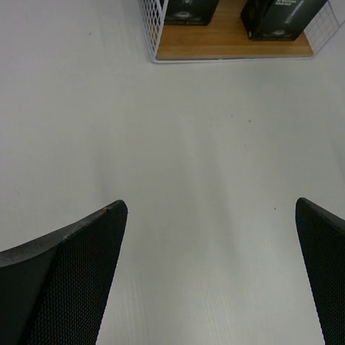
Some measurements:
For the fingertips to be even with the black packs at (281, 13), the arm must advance 35.8 cm.
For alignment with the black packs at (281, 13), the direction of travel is right.
